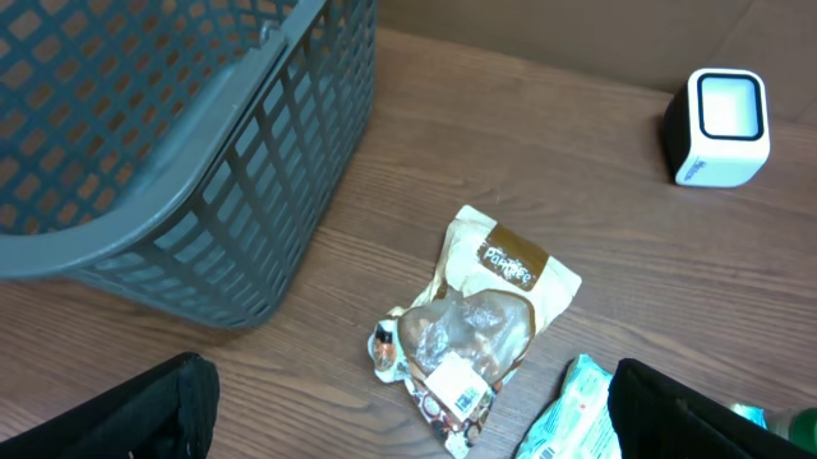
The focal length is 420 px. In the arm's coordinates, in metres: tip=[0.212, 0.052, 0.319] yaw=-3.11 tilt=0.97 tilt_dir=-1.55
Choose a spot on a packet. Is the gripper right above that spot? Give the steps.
Packet: pixel (449, 344)
Going straight down, the gripper lands at: (401, 443)
Gap right in the image ≈ 0.044 m
Gap up in the image ≈ 0.081 m
Image right, in the arm's axes = (cos(yaw), sin(yaw)) = (cos(-3.11), sin(-3.11)) = (-1.000, -0.032)
Image up, in the arm's axes = (-sin(yaw), cos(yaw)) = (0.032, -1.000)
Move = gap right × image right + gap up × image up = 0.044 × (-1.000, -0.032) + 0.081 × (0.032, -1.000) = (-0.041, -0.082) m
New position = tip + move = (0.212, 0.052) + (-0.041, -0.082) = (0.171, -0.030) m
Length of the move = √((-0.041)² + (-0.082)²) = 0.092 m
Lined up (within 0.02 m)? 0.092 ≥ 0.02, so no
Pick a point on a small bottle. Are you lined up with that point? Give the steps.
Small bottle: pixel (793, 422)
Going straight down, the gripper lands at: (401, 443)
Gap right in the image ≈ 0.308 m
Gap up in the image ≈ 0.012 m
Image right, in the arm's axes = (cos(yaw), sin(yaw)) = (cos(-3.11), sin(-3.11)) = (-1.000, -0.032)
Image up, in the arm's axes = (-sin(yaw), cos(yaw)) = (0.032, -1.000)
Move = gap right × image right + gap up × image up = 0.308 × (-1.000, -0.032) + 0.012 × (0.032, -1.000) = (-0.308, -0.022) m
New position = tip + move = (0.212, 0.052) + (-0.308, -0.022) = (-0.096, 0.030) m
Length of the move = √((-0.308)² + (-0.022)²) = 0.309 m
Lined up (within 0.02 m)? 0.309 ≥ 0.02, so no
